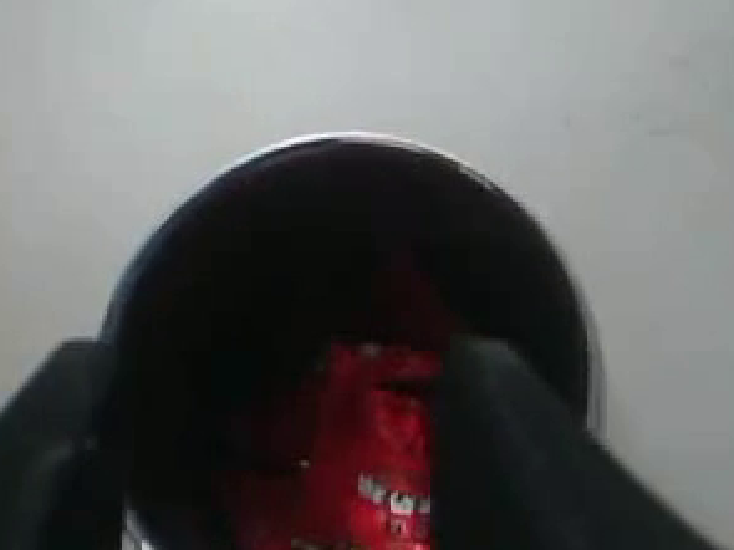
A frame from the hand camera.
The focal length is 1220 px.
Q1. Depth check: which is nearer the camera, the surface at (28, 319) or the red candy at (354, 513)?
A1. The red candy at (354, 513).

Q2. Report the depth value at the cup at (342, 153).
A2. Approx. 176 millimeters.

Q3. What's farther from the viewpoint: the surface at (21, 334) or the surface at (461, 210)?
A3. The surface at (21, 334).

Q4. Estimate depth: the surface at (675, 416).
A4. Approx. 234 millimeters.

